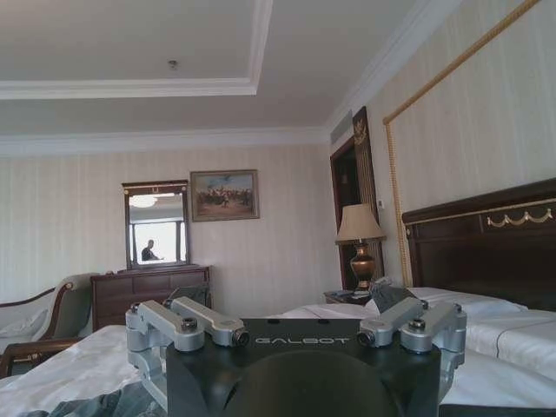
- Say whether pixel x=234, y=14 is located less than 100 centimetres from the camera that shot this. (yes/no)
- no
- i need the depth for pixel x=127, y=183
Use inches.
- approximately 151.0 inches
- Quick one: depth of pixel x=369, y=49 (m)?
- approximately 2.678 metres
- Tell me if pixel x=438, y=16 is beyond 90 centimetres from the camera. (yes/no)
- yes
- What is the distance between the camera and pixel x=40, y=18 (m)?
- approximately 2.194 metres
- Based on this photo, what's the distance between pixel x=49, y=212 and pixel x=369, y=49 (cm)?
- approximately 368.3 centimetres
